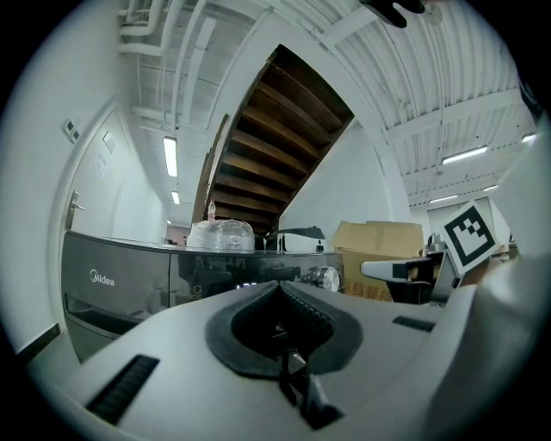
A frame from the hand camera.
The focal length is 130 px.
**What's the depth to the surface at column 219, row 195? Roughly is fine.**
I'd estimate 1.65 m.

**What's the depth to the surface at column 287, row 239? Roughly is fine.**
I'd estimate 1.32 m.

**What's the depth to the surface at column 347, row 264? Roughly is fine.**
I'd estimate 0.71 m.

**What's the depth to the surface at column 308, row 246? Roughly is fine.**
I'd estimate 1.23 m.

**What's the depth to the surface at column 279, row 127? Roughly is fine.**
I'd estimate 1.24 m.

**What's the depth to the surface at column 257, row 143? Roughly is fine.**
I'd estimate 1.31 m.

